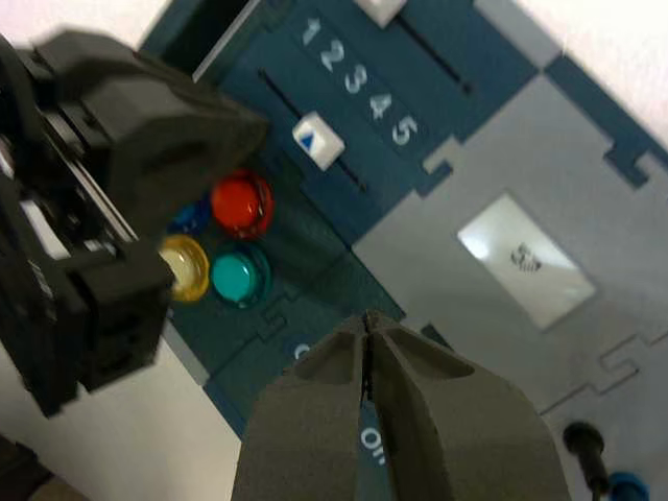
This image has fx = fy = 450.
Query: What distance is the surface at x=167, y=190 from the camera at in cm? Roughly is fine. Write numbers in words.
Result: Eighteen centimetres
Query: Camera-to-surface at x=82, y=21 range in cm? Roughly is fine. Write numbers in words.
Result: Thirty-three centimetres
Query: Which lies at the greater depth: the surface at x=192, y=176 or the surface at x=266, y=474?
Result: The surface at x=192, y=176
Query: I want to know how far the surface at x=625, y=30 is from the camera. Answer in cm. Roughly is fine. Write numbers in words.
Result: Twenty-one centimetres
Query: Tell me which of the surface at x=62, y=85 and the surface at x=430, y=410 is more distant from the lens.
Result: The surface at x=62, y=85
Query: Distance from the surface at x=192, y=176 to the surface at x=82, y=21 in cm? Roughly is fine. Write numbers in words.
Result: Twenty-three centimetres
